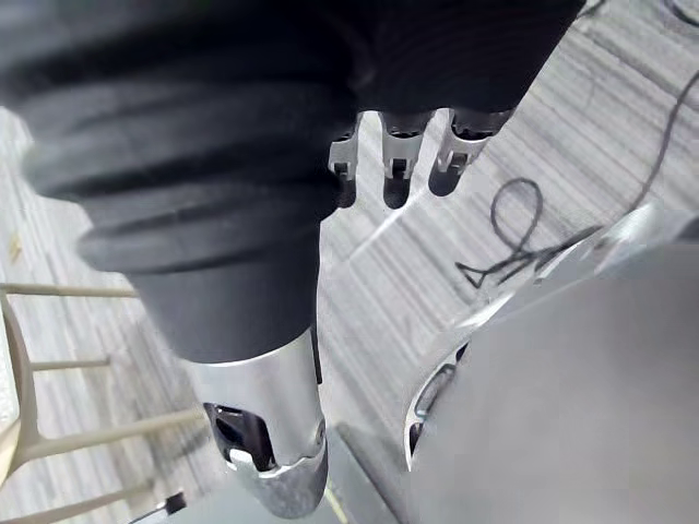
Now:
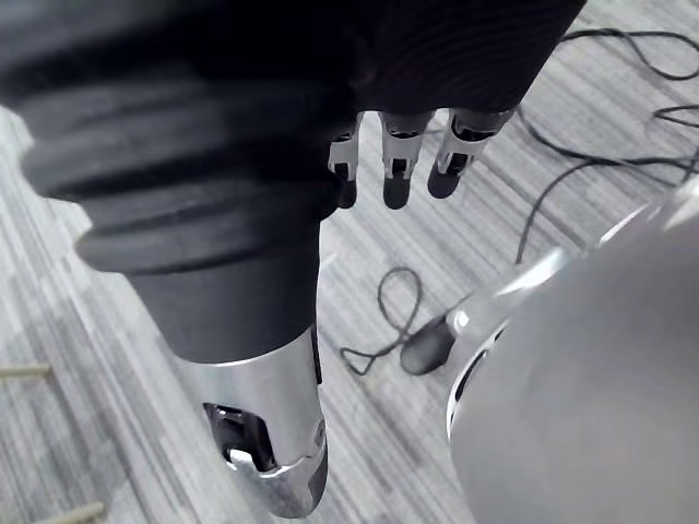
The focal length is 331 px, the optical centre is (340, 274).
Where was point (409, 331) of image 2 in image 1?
[523, 247]
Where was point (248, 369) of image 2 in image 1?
on the gripper
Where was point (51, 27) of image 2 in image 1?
on the gripper
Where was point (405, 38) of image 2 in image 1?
on the gripper
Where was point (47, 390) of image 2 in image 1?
hidden
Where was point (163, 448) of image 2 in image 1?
hidden
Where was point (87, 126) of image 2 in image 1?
on the gripper
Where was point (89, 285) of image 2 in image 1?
hidden
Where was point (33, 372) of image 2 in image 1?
hidden
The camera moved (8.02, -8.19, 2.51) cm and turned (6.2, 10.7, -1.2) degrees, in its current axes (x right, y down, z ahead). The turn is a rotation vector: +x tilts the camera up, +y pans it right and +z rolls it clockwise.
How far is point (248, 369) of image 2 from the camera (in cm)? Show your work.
In image 1: it moves with the camera, so can't triangulate
Depth ~ 6.0 cm
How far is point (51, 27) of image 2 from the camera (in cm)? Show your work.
In image 1: it moves with the camera, so can't triangulate
Depth ~ 3.7 cm
